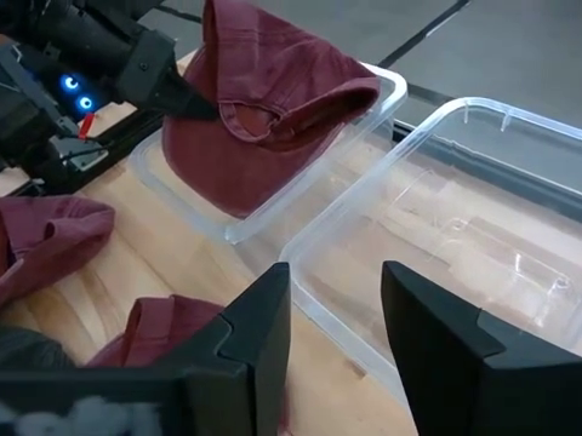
Question: is the camera less than 130 millimetres away from point (237, 330)
True or false?
Answer: true

Question: Tell me the distance from the viewpoint to point (449, 32). (in millimetres)
Answer: 2374

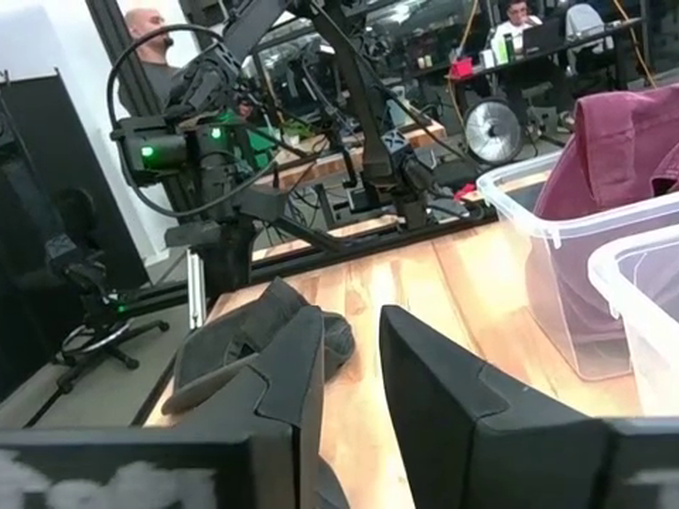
Question: is the camera less than 2000 millimetres away from point (408, 58)
True or false?
Answer: false

Question: Tell me the distance from the viewpoint to point (269, 239). (in millimetres)
Answer: 920

